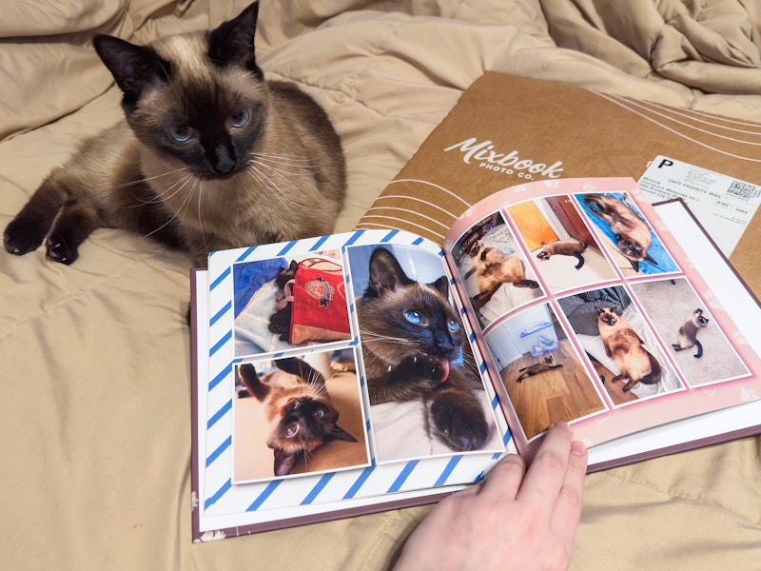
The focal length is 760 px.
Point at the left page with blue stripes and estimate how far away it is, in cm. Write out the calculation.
Pixel: (296, 410)
Edge pixels: (276, 245), (341, 516)
Size in the image = √((341 - 276)² + (516 - 245)²) = 279 px
Physical size ≈ 19.0 cm
Depth = focal length · physical size / size in the image = 760 · 19.0 / 279 = 51.8 cm
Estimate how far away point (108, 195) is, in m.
0.73
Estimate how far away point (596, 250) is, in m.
0.56
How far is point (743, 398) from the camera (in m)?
0.49
